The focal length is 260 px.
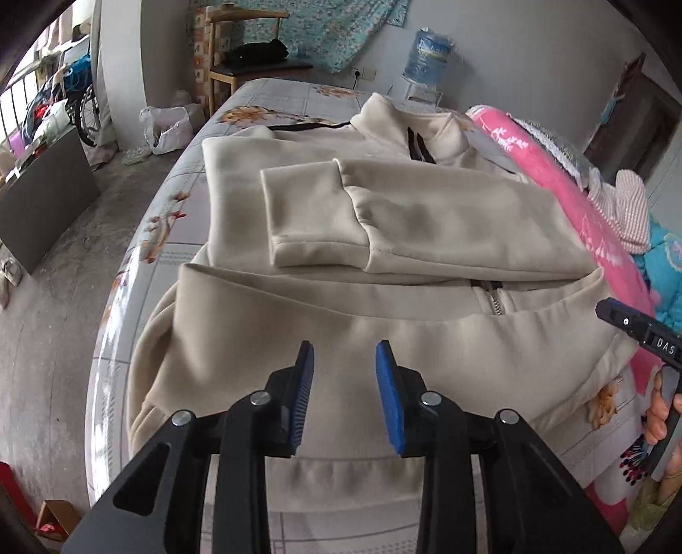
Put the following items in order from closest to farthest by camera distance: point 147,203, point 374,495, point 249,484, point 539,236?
point 249,484, point 374,495, point 539,236, point 147,203

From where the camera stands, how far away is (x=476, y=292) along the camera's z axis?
0.19 meters

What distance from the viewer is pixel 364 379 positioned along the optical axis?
0.14 meters

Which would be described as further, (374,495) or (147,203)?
(147,203)

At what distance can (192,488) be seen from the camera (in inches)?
1.83

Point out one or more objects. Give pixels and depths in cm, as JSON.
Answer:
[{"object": "folded jacket", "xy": [426, 213], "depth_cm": 23.0}]

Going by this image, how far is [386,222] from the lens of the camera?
0.20 meters

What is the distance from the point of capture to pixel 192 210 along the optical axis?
0.640ft

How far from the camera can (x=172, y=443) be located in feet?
0.17

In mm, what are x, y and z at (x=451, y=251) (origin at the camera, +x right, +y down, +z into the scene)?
(87, -28, 194)

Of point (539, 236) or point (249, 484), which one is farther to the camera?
point (539, 236)

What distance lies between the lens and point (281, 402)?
78 millimetres

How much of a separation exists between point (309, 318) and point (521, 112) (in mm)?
2512

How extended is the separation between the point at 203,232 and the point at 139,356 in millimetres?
112

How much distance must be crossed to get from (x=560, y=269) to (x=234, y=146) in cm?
37.0

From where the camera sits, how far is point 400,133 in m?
0.29

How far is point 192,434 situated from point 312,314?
96 mm

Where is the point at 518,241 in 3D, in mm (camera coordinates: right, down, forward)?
(191, -49, 232)
